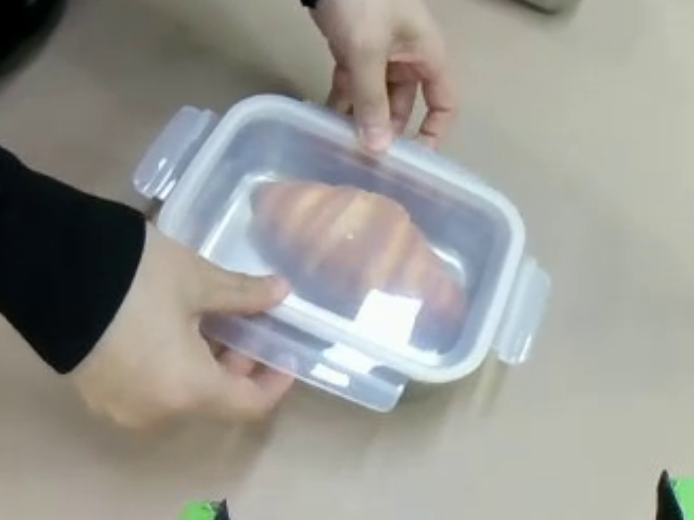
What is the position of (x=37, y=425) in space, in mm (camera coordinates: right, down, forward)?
(-175, 91, 400)

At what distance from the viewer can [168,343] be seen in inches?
12.93

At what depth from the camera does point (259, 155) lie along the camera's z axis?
472mm

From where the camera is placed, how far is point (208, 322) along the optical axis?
1.261 ft

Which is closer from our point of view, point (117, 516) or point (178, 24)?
point (117, 516)

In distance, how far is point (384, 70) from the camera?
42.6cm

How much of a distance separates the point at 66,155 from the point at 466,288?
27.5 cm

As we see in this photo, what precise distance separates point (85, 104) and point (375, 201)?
22.1 centimetres

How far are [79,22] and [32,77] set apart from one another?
0.062 metres

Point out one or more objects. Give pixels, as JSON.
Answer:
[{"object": "clear snap lid", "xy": [348, 242]}]

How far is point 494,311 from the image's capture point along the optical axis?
41.5 cm

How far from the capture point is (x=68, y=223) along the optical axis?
0.303 metres

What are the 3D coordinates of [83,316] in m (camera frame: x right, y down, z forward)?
(-0.110, 0.022, 0.306)

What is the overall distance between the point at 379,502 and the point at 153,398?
15.0cm

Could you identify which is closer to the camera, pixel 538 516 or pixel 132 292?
pixel 132 292

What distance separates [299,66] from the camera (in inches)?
21.88

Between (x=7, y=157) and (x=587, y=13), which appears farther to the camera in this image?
(x=587, y=13)

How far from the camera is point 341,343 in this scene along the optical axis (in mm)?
395
